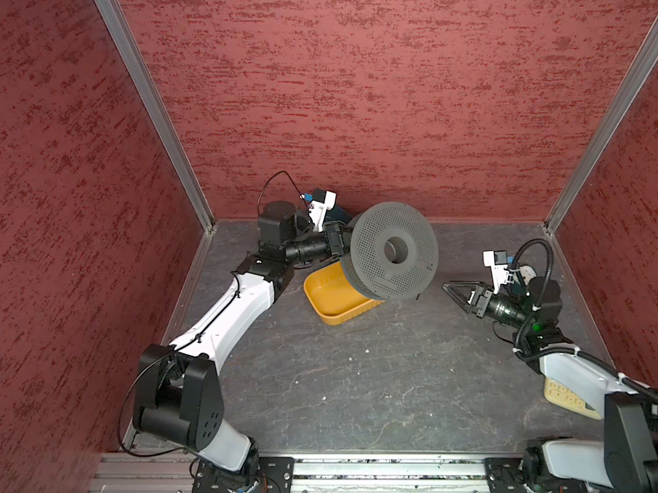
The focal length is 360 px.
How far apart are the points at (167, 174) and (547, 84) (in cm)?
105.3
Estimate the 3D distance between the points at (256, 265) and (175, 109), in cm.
61.5
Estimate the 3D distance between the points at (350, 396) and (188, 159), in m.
0.83
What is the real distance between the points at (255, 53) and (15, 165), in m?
0.52
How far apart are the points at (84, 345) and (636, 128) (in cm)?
135.1
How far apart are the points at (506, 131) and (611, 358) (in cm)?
68.5
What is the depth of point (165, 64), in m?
0.88
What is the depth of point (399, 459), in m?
0.80
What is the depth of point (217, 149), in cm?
105.4
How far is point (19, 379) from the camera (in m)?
0.59
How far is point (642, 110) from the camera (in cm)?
87.7
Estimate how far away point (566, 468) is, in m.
0.60
